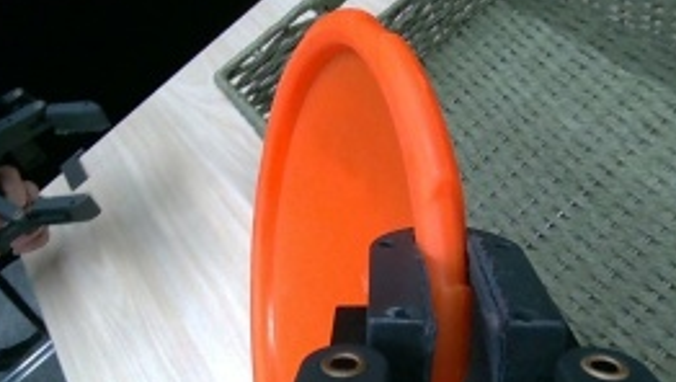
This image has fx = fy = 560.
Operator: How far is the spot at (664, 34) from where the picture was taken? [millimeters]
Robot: roughly 378mm
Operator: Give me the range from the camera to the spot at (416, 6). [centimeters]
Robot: roughly 43.6cm
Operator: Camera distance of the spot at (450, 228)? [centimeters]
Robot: roughly 9.3cm
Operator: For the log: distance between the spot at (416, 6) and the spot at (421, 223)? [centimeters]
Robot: roughly 37.4cm
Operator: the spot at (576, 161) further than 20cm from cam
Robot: yes
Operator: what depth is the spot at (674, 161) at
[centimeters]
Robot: roughly 34.1cm
